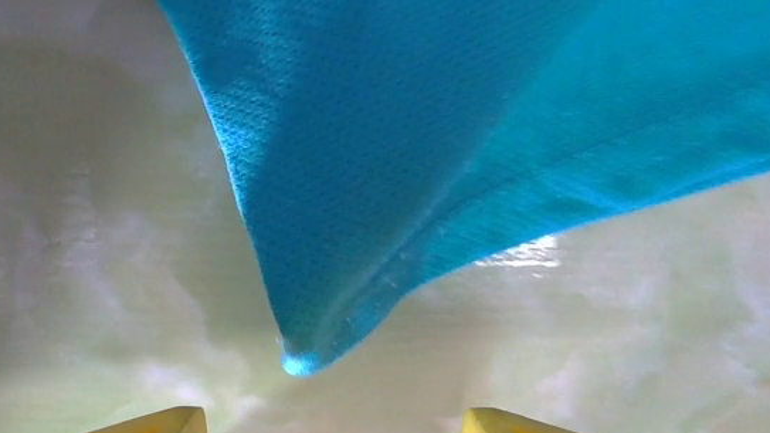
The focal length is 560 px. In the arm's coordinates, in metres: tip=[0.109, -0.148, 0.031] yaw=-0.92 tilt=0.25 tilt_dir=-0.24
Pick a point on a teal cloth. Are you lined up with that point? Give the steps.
Teal cloth: at (447, 77)
Going straight down, the gripper lands at: (325, 378)
Error right in the picture ~ 0.021 m
Error up in the picture ~ 0.052 m
Picture right, in the arm's axes = (cos(yaw), sin(yaw)) = (cos(-0.92), sin(-0.92)) = (0.606, -0.796)
Picture up, in the arm's axes = (-sin(yaw), cos(yaw)) = (0.796, 0.606)
Move = error right * picture right + error up * picture up = 0.021 * (0.606, -0.796) + 0.052 * (0.796, 0.606) = (0.054, 0.015) m
Target = tip + move = (0.109, -0.148) + (0.054, 0.015) = (0.163, -0.133) m
Distance to move = sqrt(0.054**2 + 0.015**2) = 0.056 m
Lined up (within 0.02 m)? 0.056 >= 0.02, so no
